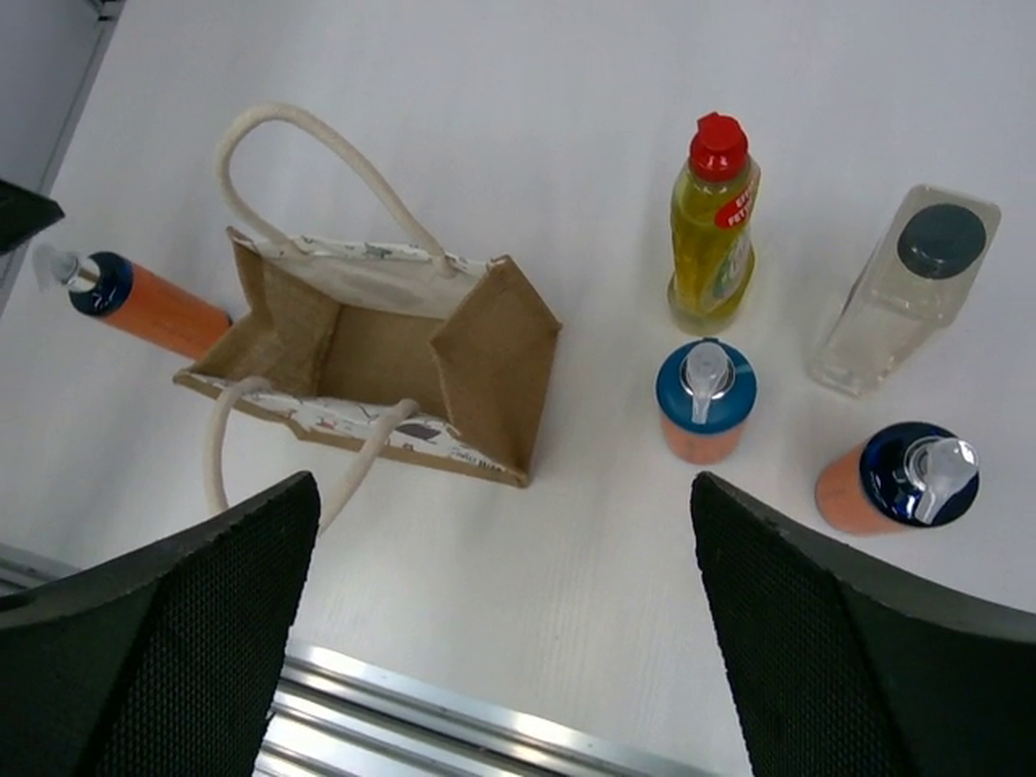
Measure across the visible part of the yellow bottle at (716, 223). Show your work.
True span: about 4.3 cm
Edges: (670, 221), (746, 225)
Span in the image = sqrt((746 - 670)^2 + (225 - 221)^2) = 76 px
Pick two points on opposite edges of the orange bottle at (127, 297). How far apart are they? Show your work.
True span: about 5.5 cm
Edges: (113, 326), (143, 267)
Span in the image = sqrt((143 - 113)^2 + (326 - 267)^2) = 66 px
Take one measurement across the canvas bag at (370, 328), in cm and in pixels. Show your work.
True span: about 23.3 cm
Edges: (250, 306), (550, 362)
Span in the image = sqrt((550 - 250)^2 + (362 - 306)^2) = 305 px
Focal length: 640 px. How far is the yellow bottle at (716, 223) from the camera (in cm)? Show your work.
Depth = focal length * true span / span in the image = 640 * 4.3 / 76 = 36.2 cm
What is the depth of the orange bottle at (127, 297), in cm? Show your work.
Depth = focal length * true span / span in the image = 640 * 5.5 / 66 = 53.3 cm
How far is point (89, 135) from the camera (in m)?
0.75
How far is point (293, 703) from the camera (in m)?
0.52
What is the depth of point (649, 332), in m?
0.52
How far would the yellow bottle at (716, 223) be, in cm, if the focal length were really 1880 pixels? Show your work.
Depth = focal length * true span / span in the image = 1880 * 4.3 / 76 = 106.4 cm
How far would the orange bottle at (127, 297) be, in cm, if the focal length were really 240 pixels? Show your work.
Depth = focal length * true span / span in the image = 240 * 5.5 / 66 = 20.0 cm
